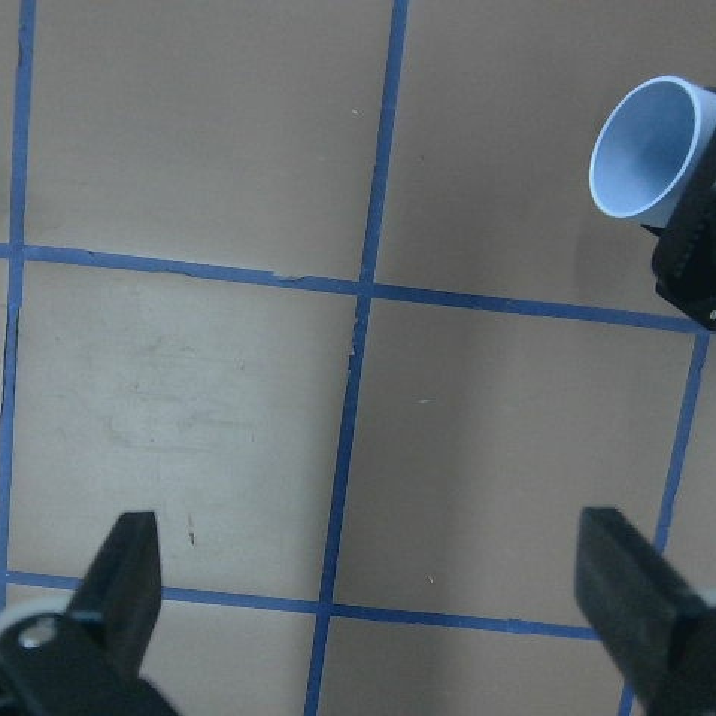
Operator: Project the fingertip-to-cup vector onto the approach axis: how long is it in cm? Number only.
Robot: 26.1
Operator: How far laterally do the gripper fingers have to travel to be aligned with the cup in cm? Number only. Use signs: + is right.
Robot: +17.1
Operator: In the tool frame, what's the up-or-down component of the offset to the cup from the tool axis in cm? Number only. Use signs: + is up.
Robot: +11.0
